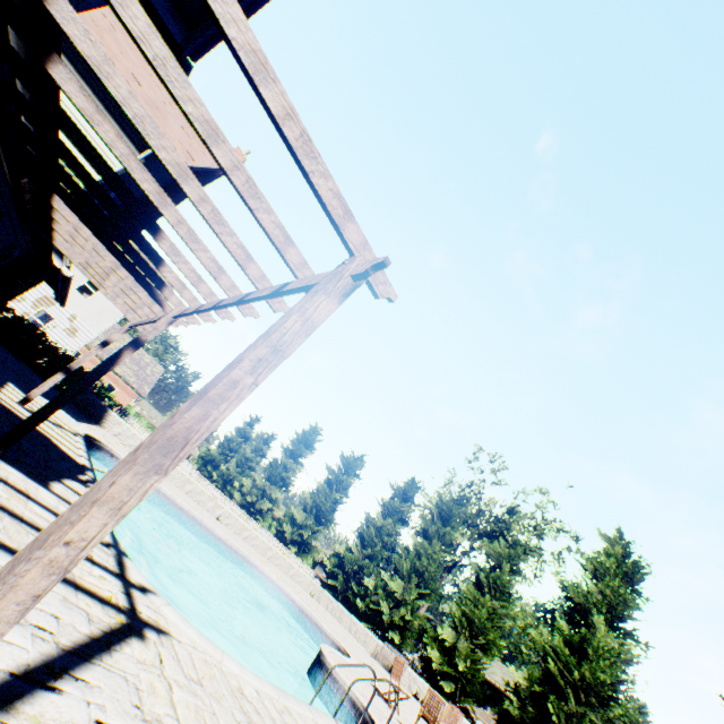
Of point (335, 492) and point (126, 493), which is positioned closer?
point (126, 493)

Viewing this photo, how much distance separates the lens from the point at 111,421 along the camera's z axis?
18.0 meters

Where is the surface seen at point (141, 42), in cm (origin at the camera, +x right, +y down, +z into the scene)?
(-139, -202, 229)

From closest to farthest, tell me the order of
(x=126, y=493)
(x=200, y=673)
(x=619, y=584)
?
(x=126, y=493) → (x=200, y=673) → (x=619, y=584)

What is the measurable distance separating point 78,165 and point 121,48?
10369 mm

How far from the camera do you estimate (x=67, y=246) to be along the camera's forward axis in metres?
8.23

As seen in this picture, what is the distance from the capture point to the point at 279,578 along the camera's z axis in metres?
19.2

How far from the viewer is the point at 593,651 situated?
699 inches

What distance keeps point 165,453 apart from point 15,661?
1.95m

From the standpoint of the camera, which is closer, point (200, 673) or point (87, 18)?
point (200, 673)

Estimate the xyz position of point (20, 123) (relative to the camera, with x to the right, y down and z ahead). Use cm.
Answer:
(-453, -316, 481)

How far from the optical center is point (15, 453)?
5426mm

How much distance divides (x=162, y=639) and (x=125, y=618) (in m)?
0.50

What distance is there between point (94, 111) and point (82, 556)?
3933mm

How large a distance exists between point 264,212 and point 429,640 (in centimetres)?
2653

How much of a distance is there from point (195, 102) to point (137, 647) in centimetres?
464

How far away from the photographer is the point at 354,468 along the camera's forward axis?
1430 inches

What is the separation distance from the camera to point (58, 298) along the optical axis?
48.6 ft

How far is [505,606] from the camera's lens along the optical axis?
22109 millimetres

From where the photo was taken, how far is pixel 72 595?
3320 mm

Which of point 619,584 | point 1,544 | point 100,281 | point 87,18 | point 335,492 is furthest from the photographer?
point 335,492

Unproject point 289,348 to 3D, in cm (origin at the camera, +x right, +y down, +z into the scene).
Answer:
(-42, -8, 209)

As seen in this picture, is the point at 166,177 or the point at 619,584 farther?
the point at 619,584
